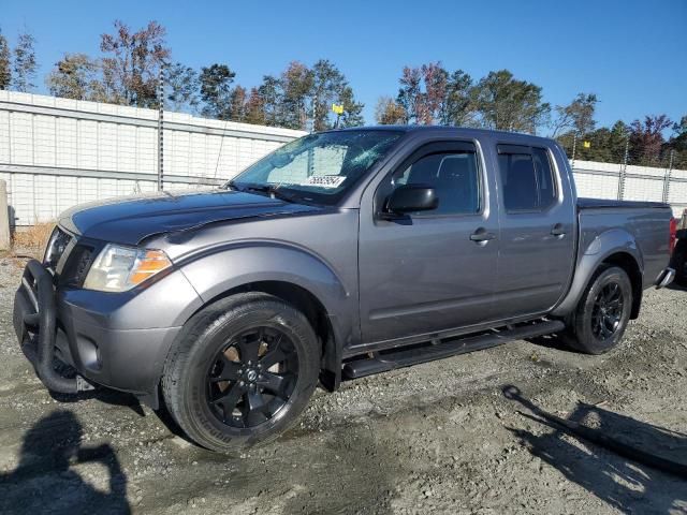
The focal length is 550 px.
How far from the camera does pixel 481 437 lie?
3.27 m

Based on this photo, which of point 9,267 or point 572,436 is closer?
point 572,436

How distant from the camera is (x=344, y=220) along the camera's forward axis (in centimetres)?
322

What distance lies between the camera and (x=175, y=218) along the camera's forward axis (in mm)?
2918

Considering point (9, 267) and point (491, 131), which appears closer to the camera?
point (491, 131)

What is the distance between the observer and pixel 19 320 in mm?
3158

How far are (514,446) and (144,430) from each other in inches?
84.1

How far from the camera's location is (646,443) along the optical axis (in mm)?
3301

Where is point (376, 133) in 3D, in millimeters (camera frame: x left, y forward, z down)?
(-233, 3881, -882)

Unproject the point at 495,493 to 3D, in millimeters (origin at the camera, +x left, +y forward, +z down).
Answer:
(-750, 2693, 1163)

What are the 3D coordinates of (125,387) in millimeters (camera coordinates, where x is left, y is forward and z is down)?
(1066, 2662, 636)

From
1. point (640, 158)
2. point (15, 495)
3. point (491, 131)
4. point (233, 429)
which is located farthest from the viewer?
point (640, 158)

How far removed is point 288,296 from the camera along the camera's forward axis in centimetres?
315

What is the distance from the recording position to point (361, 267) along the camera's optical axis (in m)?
3.28

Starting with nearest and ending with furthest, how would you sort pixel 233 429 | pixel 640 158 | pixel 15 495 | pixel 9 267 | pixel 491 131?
pixel 15 495, pixel 233 429, pixel 491 131, pixel 9 267, pixel 640 158

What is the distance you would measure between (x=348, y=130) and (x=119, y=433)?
8.51ft

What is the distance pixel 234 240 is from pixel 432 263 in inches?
53.8

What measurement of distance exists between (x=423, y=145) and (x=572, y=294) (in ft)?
6.57

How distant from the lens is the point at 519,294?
4215 mm

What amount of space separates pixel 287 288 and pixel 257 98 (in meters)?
22.8

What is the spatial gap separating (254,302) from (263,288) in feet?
0.44

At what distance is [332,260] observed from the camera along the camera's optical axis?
10.4 ft

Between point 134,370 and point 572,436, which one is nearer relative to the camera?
point 134,370
